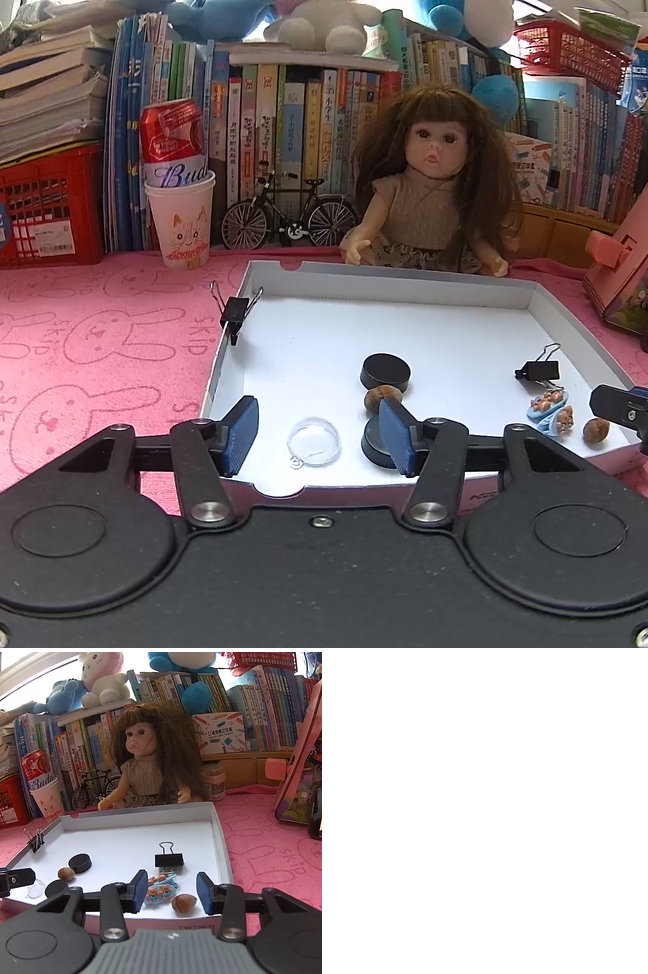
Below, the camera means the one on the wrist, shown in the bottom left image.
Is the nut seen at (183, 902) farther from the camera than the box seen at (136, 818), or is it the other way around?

I'd go with the box.

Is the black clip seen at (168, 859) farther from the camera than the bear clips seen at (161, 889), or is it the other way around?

I'd go with the black clip.

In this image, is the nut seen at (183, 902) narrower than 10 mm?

No.

